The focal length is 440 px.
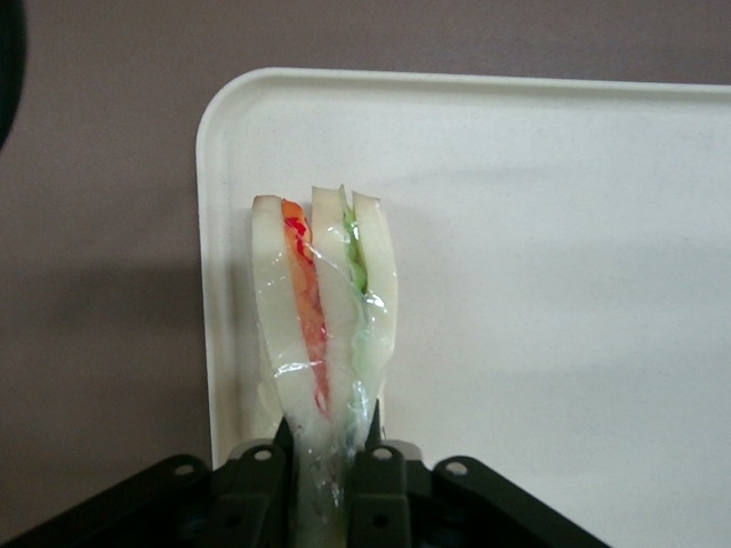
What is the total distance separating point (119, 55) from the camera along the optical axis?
188mm

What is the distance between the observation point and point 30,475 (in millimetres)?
218

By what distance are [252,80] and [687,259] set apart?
0.22 m

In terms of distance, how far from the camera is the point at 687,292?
0.22 m

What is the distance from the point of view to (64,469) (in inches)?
8.62

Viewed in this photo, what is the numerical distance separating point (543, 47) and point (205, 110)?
6.03 inches

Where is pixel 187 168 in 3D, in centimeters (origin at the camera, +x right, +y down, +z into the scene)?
(-8.1, -5.0, 19.8)

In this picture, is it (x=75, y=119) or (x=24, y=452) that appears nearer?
(x=75, y=119)

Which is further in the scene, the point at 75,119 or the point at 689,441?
the point at 689,441

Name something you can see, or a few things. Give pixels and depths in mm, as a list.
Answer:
- sandwich [326, 309]: 142 mm
- cream tray [547, 287]: 215 mm

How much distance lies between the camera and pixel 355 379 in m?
0.14

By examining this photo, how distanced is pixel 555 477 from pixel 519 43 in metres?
0.22

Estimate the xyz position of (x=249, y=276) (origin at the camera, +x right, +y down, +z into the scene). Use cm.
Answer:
(-5.4, -0.1, 20.1)

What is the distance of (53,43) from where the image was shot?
186 millimetres

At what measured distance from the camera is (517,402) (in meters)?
0.23

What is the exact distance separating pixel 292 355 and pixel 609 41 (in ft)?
0.64

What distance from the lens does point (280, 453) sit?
11.9cm
